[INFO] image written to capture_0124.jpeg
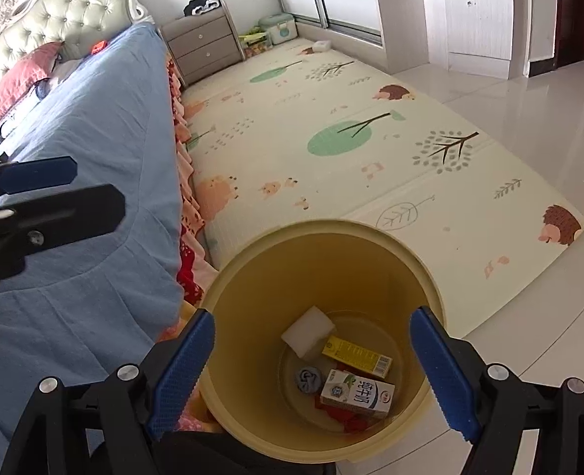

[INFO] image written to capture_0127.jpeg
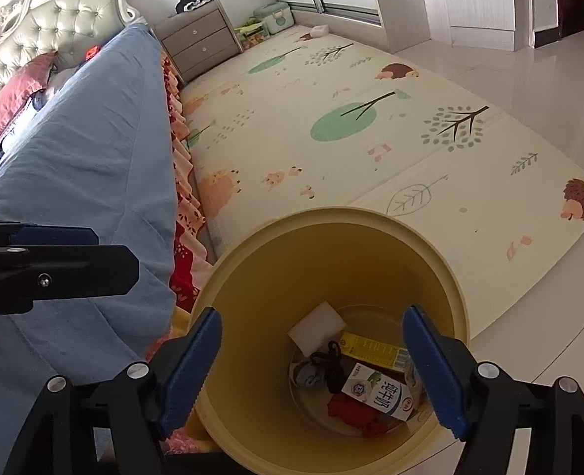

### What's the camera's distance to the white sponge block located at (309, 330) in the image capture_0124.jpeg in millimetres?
509 mm

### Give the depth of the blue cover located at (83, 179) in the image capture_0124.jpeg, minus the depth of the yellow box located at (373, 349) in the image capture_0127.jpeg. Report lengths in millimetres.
-147 mm

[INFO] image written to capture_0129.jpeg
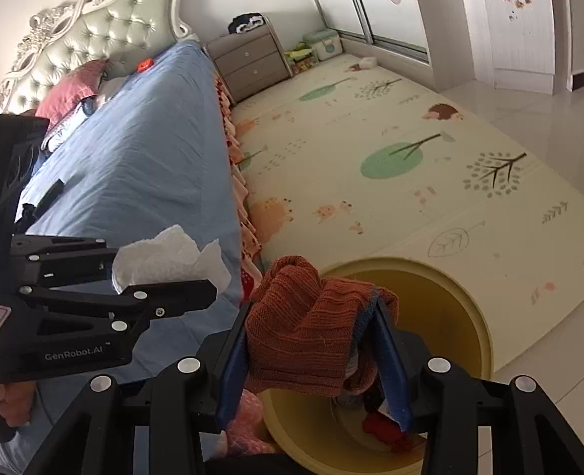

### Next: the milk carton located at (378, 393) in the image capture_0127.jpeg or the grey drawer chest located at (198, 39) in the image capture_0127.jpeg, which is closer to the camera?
the milk carton

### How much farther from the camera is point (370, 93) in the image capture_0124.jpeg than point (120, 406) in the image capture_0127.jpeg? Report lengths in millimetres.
984 mm

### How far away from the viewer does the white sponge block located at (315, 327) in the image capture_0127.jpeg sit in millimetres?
469 mm

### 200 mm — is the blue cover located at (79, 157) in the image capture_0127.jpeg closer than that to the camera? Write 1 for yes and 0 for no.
0

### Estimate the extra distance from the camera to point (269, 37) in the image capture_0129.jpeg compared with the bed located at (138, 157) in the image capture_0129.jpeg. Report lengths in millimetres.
1151 mm

